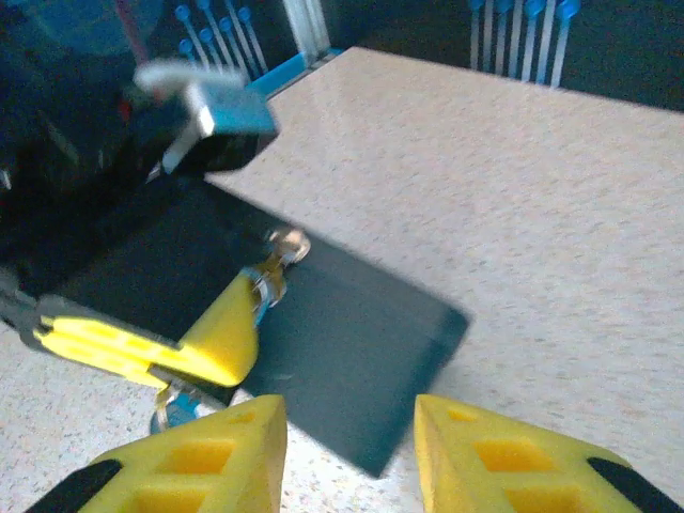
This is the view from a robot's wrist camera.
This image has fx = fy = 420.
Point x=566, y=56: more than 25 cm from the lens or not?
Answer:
Yes.
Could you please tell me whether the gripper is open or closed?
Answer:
It is open.
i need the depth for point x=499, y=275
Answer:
~33.7 cm.
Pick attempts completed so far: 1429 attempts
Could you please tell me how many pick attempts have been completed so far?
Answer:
So far, 1429 pick attempts have been completed.
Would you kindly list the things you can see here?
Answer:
I can see yellow gripper fingers, a dark flat panel, a yellow and black object with shiny metal parts, a speckled light surface, and some thin rods with blue tips.
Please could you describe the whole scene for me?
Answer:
A pair of yellow gripper fingers reaches over a light, speckled surface where a dark flat panel lies. On the left is a dark object with yellow and shiny metal parts, partly blurred. In the background, thin pale rods with blue tips stand out against a dark area.
